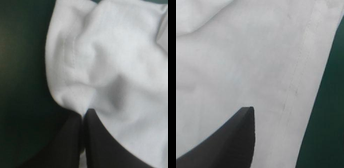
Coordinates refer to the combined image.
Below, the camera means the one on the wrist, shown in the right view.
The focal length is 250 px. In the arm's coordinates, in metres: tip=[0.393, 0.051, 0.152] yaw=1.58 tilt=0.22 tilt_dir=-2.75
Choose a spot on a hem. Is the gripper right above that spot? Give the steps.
Hem: pixel (308, 51)
Where the gripper would land: (306, 88)
Gap right in the picture ≈ 0.001 m
Gap up in the picture ≈ 0.028 m
Picture right, in the arm's axes = (cos(yaw), sin(yaw)) = (cos(1.58), sin(1.58)) = (-0.009, 1.000)
Picture up, in the arm's axes = (-sin(yaw), cos(yaw)) = (-1.000, -0.009)
Move = gap right * picture right + gap up * picture up = 0.001 * (-0.009, 1.000) + 0.028 * (-1.000, -0.009) = (-0.028, 0.001) m
Goal = tip + move = (0.393, 0.051) + (-0.028, 0.001) = (0.365, 0.052) m
Distance to move = sqrt((-0.028)^2 + 0.001^2) = 0.028 m
Lined up (within 0.02 m)? 0.028 >= 0.02, so no
